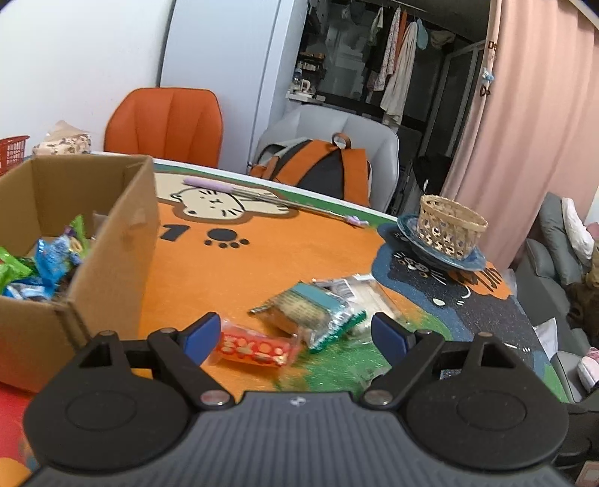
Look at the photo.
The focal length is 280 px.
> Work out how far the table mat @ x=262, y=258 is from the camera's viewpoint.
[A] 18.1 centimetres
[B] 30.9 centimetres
B
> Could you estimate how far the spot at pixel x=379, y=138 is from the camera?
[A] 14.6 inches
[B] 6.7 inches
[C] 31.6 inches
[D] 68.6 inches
C
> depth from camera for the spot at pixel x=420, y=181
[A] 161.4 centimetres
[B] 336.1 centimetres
A
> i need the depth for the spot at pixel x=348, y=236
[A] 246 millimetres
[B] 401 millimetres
B
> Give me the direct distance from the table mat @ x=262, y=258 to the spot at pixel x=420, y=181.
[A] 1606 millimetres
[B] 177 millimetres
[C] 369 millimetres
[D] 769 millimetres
A
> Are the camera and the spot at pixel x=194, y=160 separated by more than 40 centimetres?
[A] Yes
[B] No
A
